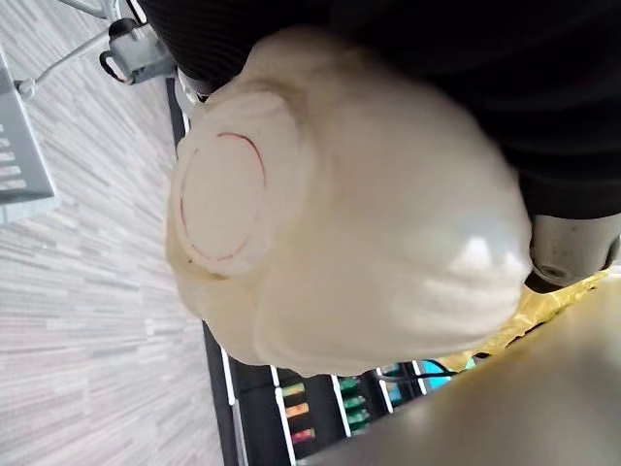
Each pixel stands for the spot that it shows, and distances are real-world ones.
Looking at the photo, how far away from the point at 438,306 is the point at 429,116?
0.04 metres

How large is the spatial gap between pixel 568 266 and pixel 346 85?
0.251 ft

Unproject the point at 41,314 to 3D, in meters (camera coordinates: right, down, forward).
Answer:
(-0.771, 0.200, 0.813)

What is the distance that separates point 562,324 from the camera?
12.2 centimetres

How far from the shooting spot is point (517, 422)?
89 mm

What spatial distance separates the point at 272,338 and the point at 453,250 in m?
0.05

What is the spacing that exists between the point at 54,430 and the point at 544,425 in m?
1.14

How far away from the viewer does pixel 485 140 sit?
65 millimetres

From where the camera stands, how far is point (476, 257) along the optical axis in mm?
68

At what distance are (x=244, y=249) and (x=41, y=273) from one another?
3.560 feet

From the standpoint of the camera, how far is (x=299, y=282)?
71mm

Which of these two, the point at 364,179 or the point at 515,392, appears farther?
the point at 515,392

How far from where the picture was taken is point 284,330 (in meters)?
0.07

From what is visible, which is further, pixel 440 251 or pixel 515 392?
pixel 515 392

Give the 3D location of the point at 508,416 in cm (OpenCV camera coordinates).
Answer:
(6.0, 5.5, 9.2)

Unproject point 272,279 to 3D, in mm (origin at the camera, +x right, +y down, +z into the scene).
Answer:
(-12, 9, 74)

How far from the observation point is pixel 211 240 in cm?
7.7

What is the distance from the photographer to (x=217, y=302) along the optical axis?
0.258ft

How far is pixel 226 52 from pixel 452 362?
0.504 feet

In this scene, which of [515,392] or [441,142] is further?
[515,392]

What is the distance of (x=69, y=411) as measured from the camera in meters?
0.82
